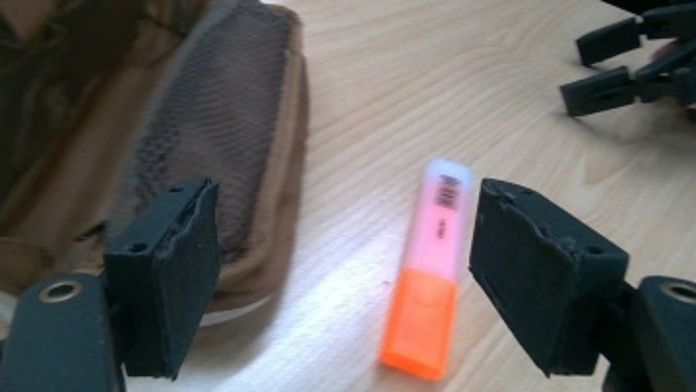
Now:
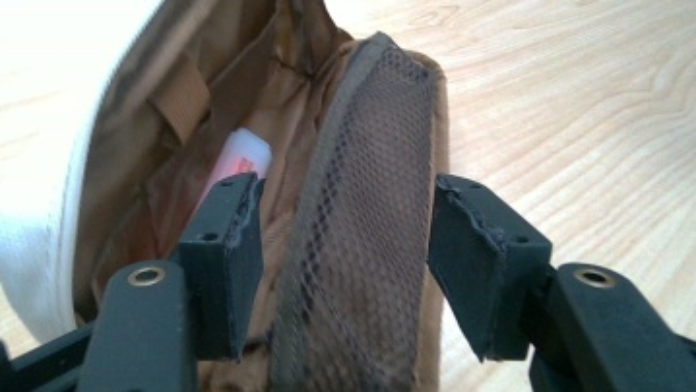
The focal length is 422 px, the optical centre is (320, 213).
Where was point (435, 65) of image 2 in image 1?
[293, 14]
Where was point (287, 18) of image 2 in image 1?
out of view
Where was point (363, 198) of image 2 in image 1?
[205, 110]
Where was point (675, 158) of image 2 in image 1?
[516, 95]
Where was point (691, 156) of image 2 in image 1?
[529, 93]
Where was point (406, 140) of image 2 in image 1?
[255, 69]
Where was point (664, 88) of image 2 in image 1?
[512, 43]
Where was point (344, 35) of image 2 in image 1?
out of view
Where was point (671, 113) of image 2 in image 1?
[516, 62]
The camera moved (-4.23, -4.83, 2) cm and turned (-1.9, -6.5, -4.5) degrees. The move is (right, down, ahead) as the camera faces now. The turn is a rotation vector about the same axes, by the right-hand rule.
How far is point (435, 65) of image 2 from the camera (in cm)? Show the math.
Match in image 1: (293, 14)
Lens distortion: small
With the camera's turn undone = (293, 14) rotated by (1.9, 6.5, 4.5) degrees = (357, -3)
Shift in x = 357 - 435 = -78 px
Pixels from centre = 357 - 320 = 37 px
Depth = (focal length × move right - pixels from centre × move ahead) / shift = (422 × (-4.23) - 37 × 2) / (-78) = (-1785.06 - 74) / (-78) = -1859.06 / (-78) = 23.8 cm
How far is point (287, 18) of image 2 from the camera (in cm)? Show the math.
Match in image 1: out of view, so can't triangulate
Depth by eye ≈ 25.1 cm
